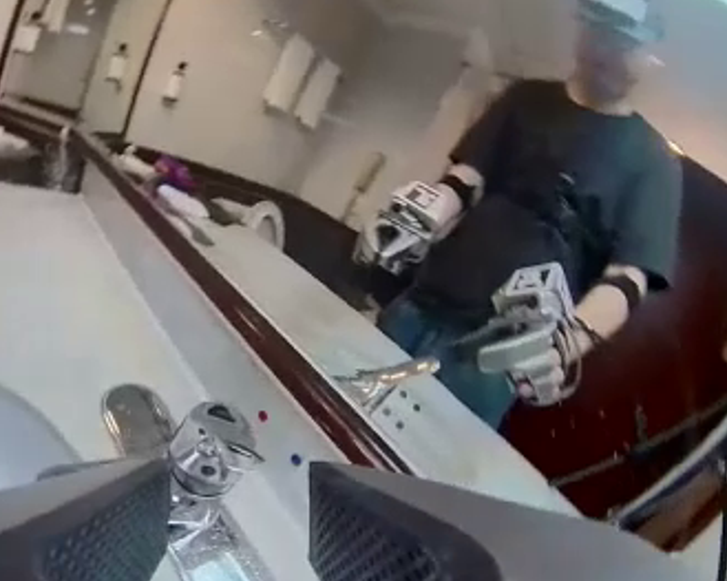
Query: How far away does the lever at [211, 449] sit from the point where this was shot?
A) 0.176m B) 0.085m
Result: A
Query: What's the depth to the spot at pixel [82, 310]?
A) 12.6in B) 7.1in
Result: A
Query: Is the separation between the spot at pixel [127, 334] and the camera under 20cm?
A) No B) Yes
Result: A
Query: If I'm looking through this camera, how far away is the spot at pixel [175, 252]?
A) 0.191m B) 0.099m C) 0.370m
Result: C
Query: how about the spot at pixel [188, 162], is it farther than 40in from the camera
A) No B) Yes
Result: B
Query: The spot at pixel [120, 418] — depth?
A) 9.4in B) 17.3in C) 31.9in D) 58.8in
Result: A
